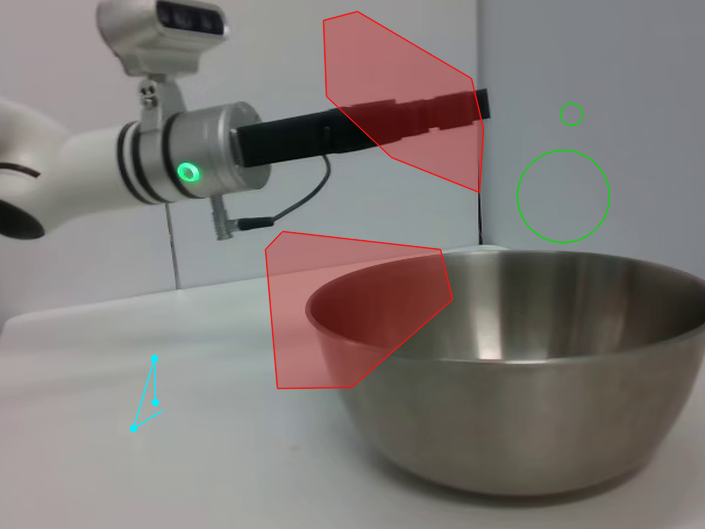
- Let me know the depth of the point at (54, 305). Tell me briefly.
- Depth: 807 millimetres.
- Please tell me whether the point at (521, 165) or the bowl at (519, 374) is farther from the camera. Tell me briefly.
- The more distant is the point at (521, 165).
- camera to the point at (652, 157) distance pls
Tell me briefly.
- It's 680 millimetres away.
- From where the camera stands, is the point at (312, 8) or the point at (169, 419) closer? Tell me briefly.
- The point at (169, 419) is the nearer one.
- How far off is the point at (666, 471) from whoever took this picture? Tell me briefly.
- Depth: 393 millimetres.
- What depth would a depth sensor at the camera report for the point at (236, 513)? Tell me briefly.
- 380 millimetres from the camera.
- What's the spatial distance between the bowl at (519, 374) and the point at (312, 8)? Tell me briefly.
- ~612 millimetres
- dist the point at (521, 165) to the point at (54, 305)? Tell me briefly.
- I get 575 millimetres.
